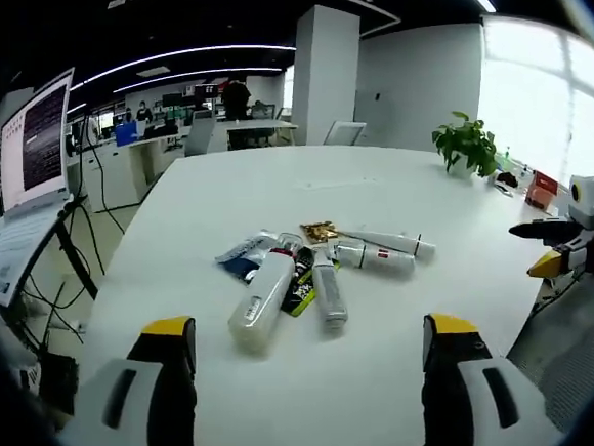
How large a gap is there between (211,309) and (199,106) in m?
5.20

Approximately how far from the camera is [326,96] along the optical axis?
2620 mm

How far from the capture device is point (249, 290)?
230 millimetres

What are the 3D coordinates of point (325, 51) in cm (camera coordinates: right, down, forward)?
(33.9, -230.6, 224.0)

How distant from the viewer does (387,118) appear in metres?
2.94

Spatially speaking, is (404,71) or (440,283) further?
(404,71)

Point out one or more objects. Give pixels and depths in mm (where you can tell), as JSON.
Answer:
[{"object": "potted plant", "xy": [467, 145], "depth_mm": 714}, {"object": "laptop", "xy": [34, 138]}, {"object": "white bottle", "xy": [262, 301], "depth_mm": 217}, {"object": "slim silver-grey tube", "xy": [328, 294], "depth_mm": 240}, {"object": "dark sachet", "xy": [301, 287], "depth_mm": 284}, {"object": "white table", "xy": [387, 191], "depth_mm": 608}]

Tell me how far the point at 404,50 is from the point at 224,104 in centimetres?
338.0

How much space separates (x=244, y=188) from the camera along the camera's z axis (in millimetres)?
595

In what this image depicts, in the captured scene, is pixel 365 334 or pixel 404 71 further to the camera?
pixel 404 71

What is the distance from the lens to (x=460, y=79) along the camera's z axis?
1.62 metres

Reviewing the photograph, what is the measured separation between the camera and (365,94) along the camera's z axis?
3235 millimetres

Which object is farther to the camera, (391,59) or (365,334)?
(391,59)

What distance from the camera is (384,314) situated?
244 mm

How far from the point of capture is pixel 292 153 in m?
0.98

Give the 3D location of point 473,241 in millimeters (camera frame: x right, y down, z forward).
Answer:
(407, 44, 378)

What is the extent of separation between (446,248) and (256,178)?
55.4cm

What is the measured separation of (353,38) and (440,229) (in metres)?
3.25
